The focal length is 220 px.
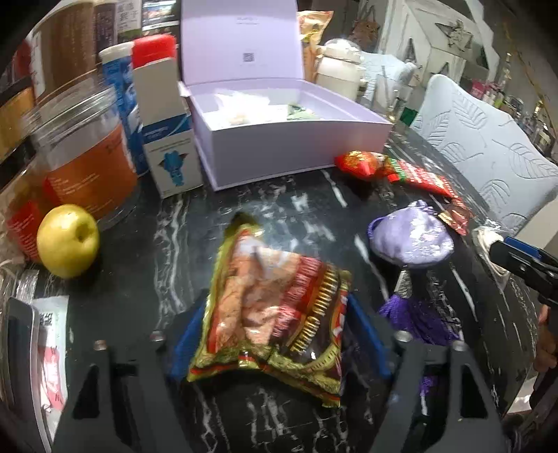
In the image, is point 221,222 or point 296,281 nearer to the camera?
point 296,281

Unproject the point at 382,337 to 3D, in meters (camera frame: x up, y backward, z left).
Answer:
(-0.039, -0.069, -0.041)

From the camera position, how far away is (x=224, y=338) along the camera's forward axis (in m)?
0.08

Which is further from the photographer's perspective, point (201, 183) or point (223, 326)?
point (201, 183)

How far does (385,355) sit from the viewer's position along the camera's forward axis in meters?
0.06

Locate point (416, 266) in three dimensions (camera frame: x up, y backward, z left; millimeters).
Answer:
(-20, -119, -92)

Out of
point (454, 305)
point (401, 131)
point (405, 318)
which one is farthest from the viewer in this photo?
point (401, 131)

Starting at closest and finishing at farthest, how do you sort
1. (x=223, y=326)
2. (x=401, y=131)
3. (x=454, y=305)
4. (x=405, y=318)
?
1. (x=223, y=326)
2. (x=405, y=318)
3. (x=454, y=305)
4. (x=401, y=131)

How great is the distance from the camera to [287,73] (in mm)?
316

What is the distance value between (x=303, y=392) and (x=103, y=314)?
0.450ft

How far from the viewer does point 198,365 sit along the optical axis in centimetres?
7.5

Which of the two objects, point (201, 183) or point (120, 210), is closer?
point (120, 210)

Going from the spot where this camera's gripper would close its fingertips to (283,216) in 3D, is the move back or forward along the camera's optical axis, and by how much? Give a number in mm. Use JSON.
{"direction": "forward", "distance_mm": 43}

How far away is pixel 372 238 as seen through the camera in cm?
15.1

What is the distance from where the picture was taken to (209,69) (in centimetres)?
25.9

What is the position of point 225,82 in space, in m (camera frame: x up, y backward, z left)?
(0.255, -0.283, 0.086)

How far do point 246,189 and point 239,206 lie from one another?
0.02 meters

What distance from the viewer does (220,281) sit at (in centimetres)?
9.0

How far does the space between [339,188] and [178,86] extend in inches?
6.77

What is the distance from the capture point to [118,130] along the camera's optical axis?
11.9 cm

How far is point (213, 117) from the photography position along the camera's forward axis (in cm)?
29.2

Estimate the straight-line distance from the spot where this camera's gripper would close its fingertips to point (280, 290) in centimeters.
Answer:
4.4

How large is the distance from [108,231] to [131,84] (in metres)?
0.14

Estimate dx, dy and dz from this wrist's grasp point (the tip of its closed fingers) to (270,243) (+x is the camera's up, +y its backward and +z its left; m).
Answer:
(0.029, -0.025, 0.005)

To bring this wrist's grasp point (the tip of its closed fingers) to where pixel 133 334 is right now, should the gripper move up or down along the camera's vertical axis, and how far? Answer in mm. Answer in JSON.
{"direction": "down", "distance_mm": 26}

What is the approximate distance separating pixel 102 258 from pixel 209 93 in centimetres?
29.7

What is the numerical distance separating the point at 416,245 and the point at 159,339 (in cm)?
14.9
